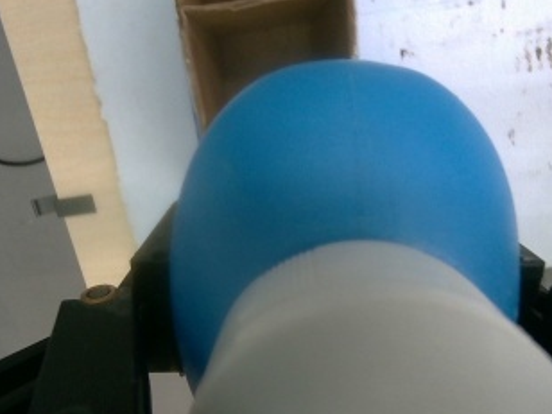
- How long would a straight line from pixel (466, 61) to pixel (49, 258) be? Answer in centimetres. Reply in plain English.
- The distance separating pixel (466, 61) and pixel (49, 258) is roughly 121.0 centimetres.
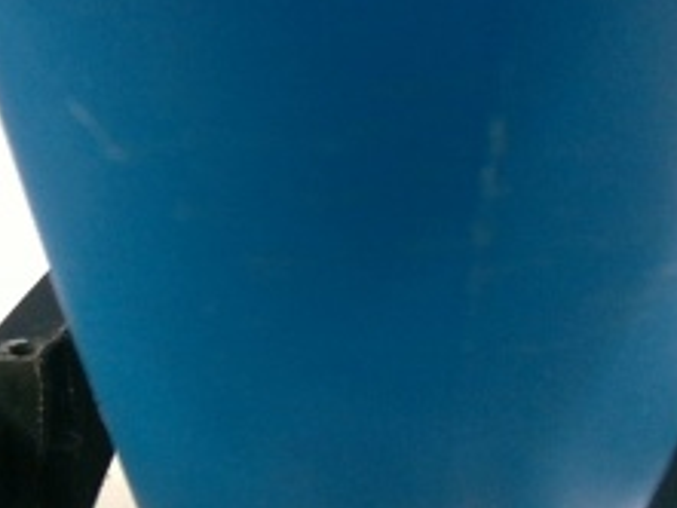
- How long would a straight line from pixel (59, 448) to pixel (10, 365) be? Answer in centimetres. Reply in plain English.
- The distance separating pixel (59, 448) and pixel (10, 365) is roughly 1.1 centimetres.
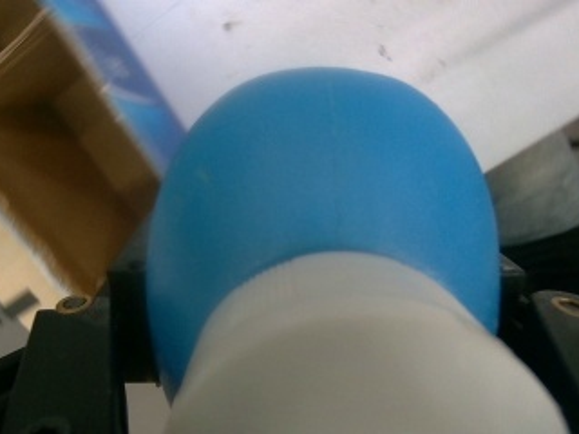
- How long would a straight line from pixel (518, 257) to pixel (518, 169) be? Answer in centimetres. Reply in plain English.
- The distance separating pixel (518, 257) and pixel (518, 169) is roughly 11.3 centimetres.
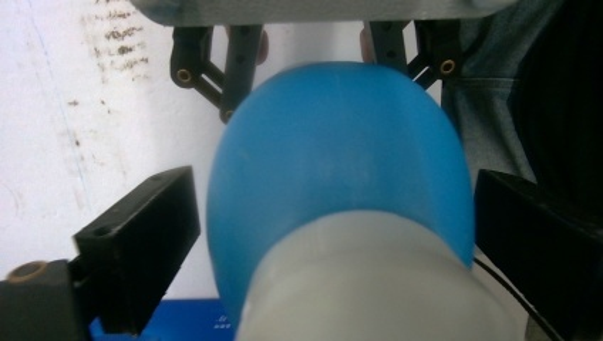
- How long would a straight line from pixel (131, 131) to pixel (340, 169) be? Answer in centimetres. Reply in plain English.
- The distance separating pixel (131, 131) and pixel (340, 169) is roughly 23.3 centimetres.
